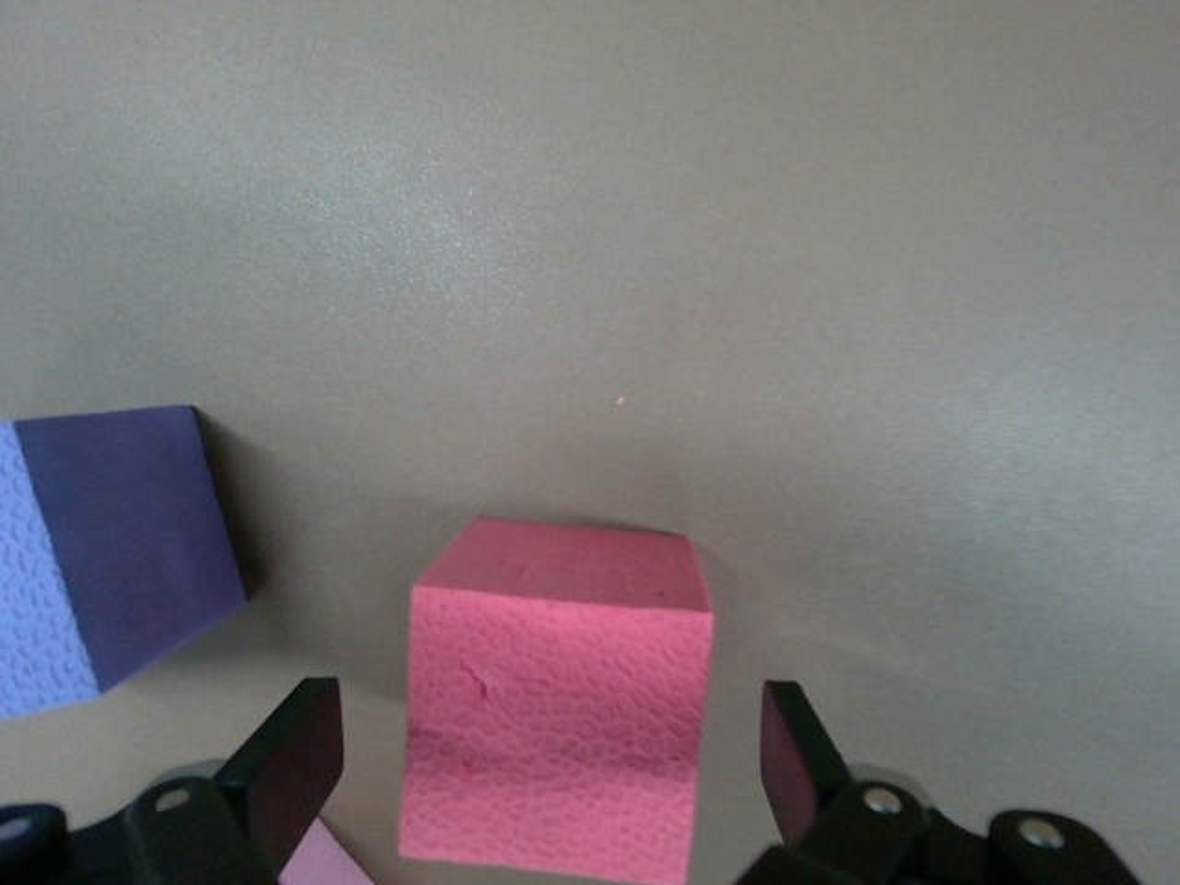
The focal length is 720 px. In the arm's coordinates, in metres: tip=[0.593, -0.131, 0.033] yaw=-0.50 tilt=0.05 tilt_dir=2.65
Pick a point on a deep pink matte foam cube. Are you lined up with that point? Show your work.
Deep pink matte foam cube: pixel (563, 640)
Where the gripper would land: (551, 720)
Gap right in the picture ~ 0.005 m
Gap up in the picture ~ 0.027 m
Picture right, in the arm's axes = (cos(yaw), sin(yaw)) = (cos(-0.50), sin(-0.50)) = (0.878, -0.479)
Picture up, in the arm's axes = (-sin(yaw), cos(yaw)) = (0.479, 0.878)
Move = gap right * picture right + gap up * picture up = 0.005 * (0.878, -0.479) + 0.027 * (0.479, 0.878) = (0.017, 0.021) m
Target = tip + move = (0.593, -0.131) + (0.017, 0.021) = (0.610, -0.110) m
Length of the move = sqrt(0.017**2 + 0.021**2) = 0.027 m
Lined up (within 0.02 m)? 0.027 >= 0.02, so no
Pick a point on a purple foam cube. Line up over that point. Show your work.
Purple foam cube: pixel (117, 557)
Where the gripper would land: (551, 720)
Gap right in the picture ~ -0.099 m
Gap up in the picture ~ 0.039 m
Picture right, in the arm's axes = (cos(yaw), sin(yaw)) = (cos(-0.50), sin(-0.50)) = (0.878, -0.479)
Picture up, in the arm's axes = (-sin(yaw), cos(yaw)) = (0.479, 0.878)
Move = gap right * picture right + gap up * picture up = -0.099 * (0.878, -0.479) + 0.039 * (0.479, 0.878) = (-0.068, 0.082) m
Target = tip + move = (0.593, -0.131) + (-0.068, 0.082) = (0.525, -0.049) m
Length of the move = sqrt((-0.068)**2 + 0.082**2) = 0.107 m
Lined up to begin with (within 0.02 m)? 0.107 >= 0.02, so no
